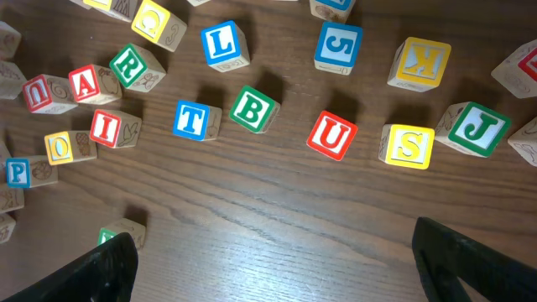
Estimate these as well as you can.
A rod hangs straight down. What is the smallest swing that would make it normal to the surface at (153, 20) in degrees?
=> Approx. 2 degrees.
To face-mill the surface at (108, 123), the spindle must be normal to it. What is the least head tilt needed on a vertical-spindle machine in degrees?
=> Approx. 1 degree.
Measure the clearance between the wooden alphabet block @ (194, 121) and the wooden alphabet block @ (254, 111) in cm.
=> Approx. 1.6 centimetres.
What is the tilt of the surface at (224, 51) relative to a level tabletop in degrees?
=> Approx. 1 degree.
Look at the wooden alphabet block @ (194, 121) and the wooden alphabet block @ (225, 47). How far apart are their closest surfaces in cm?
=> Approx. 3.1 centimetres.
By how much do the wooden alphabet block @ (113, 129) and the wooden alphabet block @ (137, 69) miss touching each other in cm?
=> Approx. 2.3 centimetres.
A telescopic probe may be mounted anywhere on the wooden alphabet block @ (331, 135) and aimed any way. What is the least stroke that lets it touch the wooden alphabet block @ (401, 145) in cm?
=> Approx. 2.0 centimetres.
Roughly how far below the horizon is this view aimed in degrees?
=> Approx. 78 degrees.
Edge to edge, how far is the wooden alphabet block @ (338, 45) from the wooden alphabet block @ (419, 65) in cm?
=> Approx. 2.7 centimetres.
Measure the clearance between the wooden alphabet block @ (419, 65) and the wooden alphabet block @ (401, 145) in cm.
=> Approx. 2.7 centimetres.
